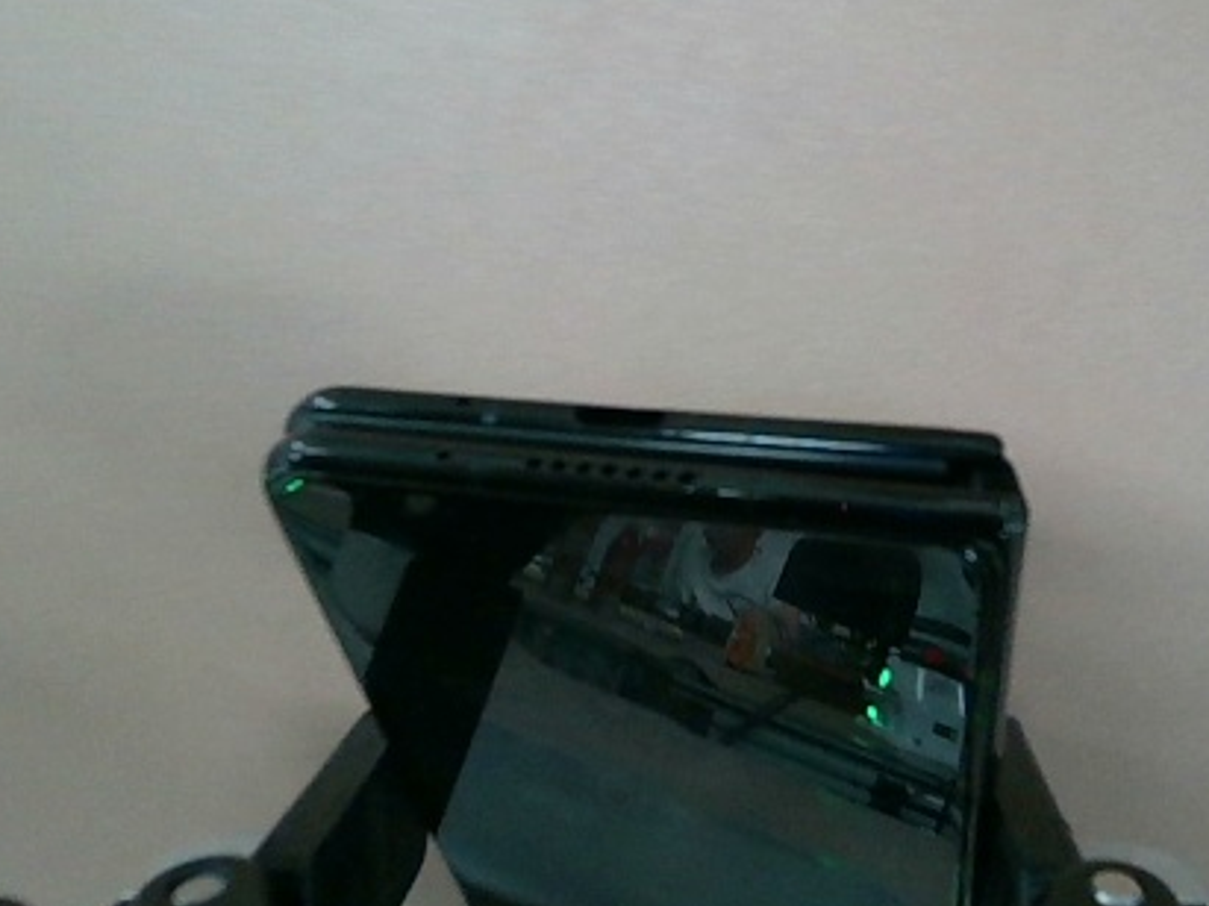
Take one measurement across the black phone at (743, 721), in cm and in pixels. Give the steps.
Actual span ≈ 7.1 cm
Opposite edges: (370, 695), (995, 740)
Span in the image = √((995 - 370)² + (740 - 695)²) = 627 px
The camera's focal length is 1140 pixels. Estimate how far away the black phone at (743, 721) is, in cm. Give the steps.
Distance = focal length · actual span / span in the image = 1140 · 7.1 / 627 = 12.9 cm
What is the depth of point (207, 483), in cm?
20.5
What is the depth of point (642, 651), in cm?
12.4
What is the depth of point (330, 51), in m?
0.20
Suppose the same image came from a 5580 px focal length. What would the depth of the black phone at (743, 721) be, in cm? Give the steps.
Distance = focal length · actual span / span in the image = 5580 · 7.1 / 627 = 63.2 cm
